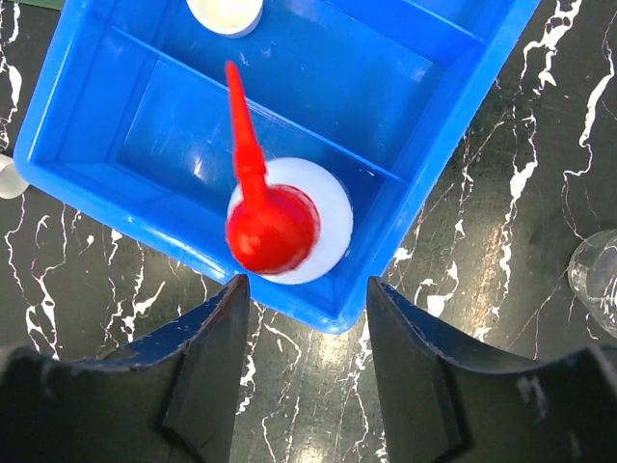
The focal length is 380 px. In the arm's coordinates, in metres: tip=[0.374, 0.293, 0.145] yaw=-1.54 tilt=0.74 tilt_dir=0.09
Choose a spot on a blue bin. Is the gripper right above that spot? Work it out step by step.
Blue bin: at (367, 89)
Spot straight below the gripper: (321, 237)
Error right in the picture ≈ 0.033 m
Error up in the picture ≈ 0.104 m
Picture right, in the arm's axes = (cos(yaw), sin(yaw)) = (cos(-1.54), sin(-1.54)) = (0.031, -1.000)
Picture up, in the arm's axes = (-sin(yaw), cos(yaw)) = (1.000, 0.031)
Move = error right × picture right + error up × picture up = 0.033 × (0.031, -1.000) + 0.104 × (1.000, 0.031) = (0.105, -0.030) m
Goal = tip + move = (0.374, 0.293) + (0.105, -0.030) = (0.479, 0.263) m
Distance to move = √(0.105² + (-0.030)²) = 0.109 m
Lined up (within 0.02 m)? 0.109 ≥ 0.02, so no
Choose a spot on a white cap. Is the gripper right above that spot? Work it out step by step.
White cap: at (229, 18)
Spot straight below the gripper: (321, 237)
Error right in the picture ≈ -0.050 m
Error up in the picture ≈ 0.136 m
Picture right, in the arm's axes = (cos(yaw), sin(yaw)) = (cos(-1.54), sin(-1.54)) = (0.031, -1.000)
Picture up, in the arm's axes = (-sin(yaw), cos(yaw)) = (1.000, 0.031)
Move = error right × picture right + error up × picture up = -0.050 × (0.031, -1.000) + 0.136 × (1.000, 0.031) = (0.134, 0.054) m
Goal = tip + move = (0.374, 0.293) + (0.134, 0.054) = (0.508, 0.347) m
Distance to move = √(0.134² + 0.054²) = 0.144 m
Lined up (within 0.02 m)? 0.144 ≥ 0.02, so no
